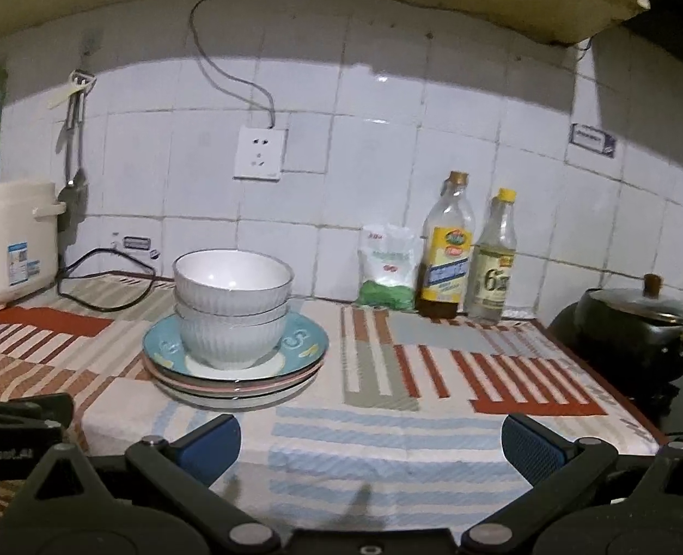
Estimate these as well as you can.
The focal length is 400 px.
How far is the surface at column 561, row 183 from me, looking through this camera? 28.0in
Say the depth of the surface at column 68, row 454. 2.7in
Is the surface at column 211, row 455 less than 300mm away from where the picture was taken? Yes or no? yes
